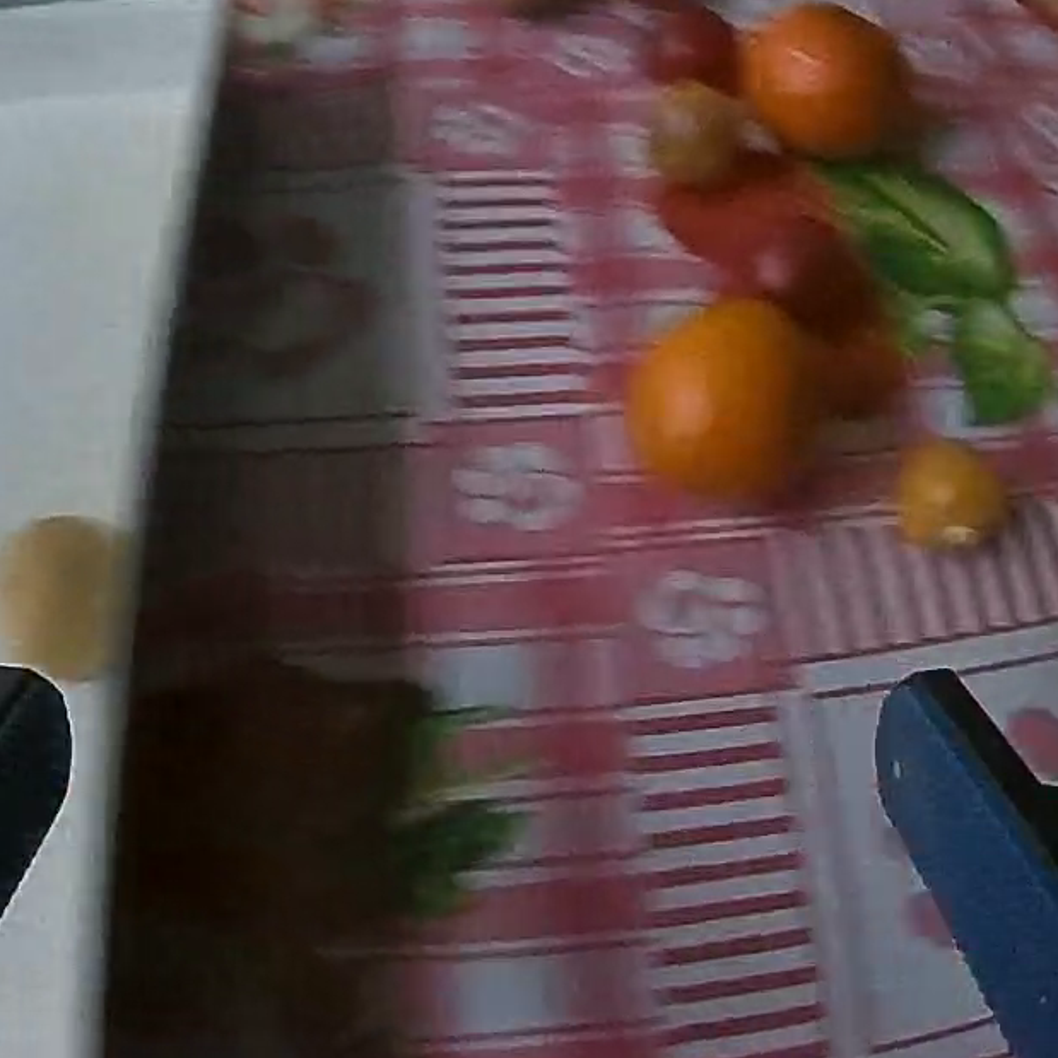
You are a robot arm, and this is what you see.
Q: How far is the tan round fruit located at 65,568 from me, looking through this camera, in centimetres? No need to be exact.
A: 15 centimetres
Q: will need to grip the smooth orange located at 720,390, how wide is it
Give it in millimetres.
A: 32 millimetres
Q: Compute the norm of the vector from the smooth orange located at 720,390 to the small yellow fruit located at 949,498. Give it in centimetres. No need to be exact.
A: 5 centimetres
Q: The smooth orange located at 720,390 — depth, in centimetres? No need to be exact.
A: 17 centimetres
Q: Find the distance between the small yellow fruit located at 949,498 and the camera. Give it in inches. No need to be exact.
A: 7 inches
